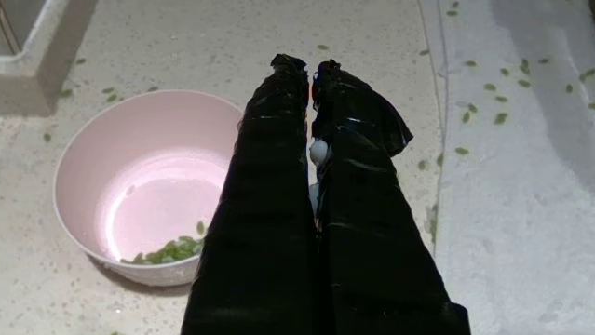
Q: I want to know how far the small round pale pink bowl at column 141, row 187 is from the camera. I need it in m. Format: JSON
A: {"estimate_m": 0.38}
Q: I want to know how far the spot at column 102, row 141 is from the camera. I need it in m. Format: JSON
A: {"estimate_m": 0.36}
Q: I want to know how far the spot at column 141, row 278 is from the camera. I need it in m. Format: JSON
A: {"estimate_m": 0.33}
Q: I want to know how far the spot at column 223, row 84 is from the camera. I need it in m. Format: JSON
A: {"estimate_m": 0.44}
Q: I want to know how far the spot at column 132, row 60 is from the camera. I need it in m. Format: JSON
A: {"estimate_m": 0.46}
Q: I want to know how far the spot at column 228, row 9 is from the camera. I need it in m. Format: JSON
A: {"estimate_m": 0.50}
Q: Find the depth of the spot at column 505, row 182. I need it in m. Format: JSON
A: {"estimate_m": 0.39}
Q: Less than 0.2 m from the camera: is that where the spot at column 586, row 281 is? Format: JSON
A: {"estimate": false}
